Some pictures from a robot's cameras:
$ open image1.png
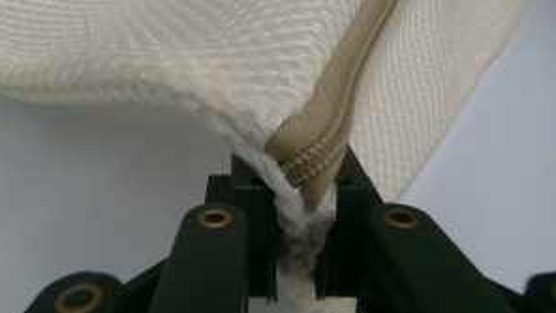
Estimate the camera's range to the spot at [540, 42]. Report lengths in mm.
227
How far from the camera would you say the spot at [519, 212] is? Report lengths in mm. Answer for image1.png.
167
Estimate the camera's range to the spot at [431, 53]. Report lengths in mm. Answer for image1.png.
171
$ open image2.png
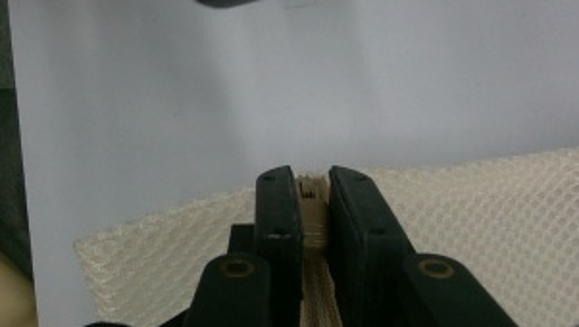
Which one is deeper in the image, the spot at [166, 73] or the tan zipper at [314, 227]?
spot at [166, 73]
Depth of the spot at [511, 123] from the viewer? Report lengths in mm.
162
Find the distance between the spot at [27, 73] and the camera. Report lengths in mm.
163
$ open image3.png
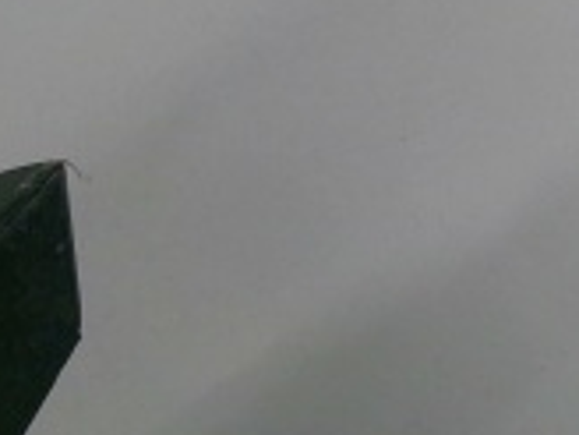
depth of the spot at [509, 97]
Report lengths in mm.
156
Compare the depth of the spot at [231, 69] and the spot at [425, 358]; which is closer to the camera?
spot at [425, 358]
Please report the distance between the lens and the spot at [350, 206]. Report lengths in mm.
155
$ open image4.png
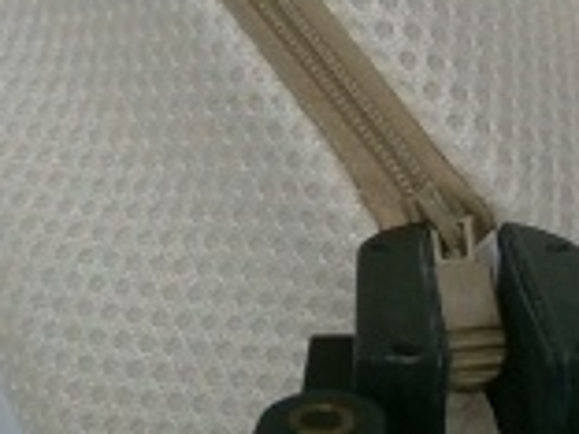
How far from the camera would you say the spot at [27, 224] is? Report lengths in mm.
136
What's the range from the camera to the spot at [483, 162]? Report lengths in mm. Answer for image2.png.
155
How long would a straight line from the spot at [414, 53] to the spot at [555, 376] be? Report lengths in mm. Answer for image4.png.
61
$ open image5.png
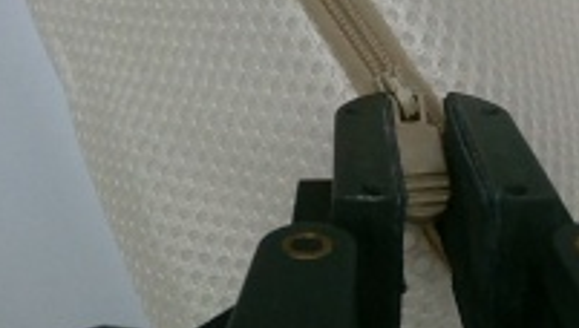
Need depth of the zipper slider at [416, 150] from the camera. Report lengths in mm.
91
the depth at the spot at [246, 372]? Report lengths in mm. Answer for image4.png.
117
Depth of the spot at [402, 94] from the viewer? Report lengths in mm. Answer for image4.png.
114
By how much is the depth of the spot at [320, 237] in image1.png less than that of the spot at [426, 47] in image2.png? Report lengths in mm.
87
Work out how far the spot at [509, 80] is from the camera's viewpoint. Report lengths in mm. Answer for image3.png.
157
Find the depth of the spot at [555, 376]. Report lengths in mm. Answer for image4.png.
71
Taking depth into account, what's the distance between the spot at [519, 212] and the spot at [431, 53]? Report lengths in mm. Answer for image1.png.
71
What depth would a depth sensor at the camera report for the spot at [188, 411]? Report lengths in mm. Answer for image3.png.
148
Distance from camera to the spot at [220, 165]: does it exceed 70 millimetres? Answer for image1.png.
Yep.
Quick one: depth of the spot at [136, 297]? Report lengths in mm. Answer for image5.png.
143
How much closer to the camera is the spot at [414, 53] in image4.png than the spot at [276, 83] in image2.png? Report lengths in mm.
46
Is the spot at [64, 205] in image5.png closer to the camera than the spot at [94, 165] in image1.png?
Nope.
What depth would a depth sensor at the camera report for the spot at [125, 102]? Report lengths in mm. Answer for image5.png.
140
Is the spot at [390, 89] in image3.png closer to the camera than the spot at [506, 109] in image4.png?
Nope.
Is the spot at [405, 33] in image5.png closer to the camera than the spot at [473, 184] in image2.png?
Yep.
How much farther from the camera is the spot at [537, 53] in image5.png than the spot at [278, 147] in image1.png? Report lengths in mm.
72
